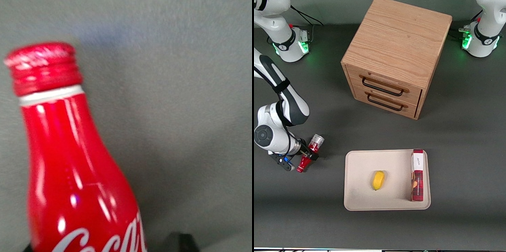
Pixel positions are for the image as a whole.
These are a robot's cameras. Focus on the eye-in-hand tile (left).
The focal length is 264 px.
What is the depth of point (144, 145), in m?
0.136
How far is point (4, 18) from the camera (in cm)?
12.1
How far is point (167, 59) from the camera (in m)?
0.125
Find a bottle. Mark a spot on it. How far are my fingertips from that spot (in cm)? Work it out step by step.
Where the fingertips would meet: pixel (111, 242), depth: about 15.5 cm
Bottle: pixel (80, 200), depth: about 9.9 cm
Forward = object depth - fingertip depth = 9.9 - 15.5 = -5.6 cm
Right of the fingertips: about -0.8 cm
Down from the fingertips: about -3.5 cm
Straight-line distance = sqrt(forward^2 + right^2 + down^2) = sqrt((-5.6)^2 + (-0.8)^2 + (-3.5)^2) = 6.7 cm
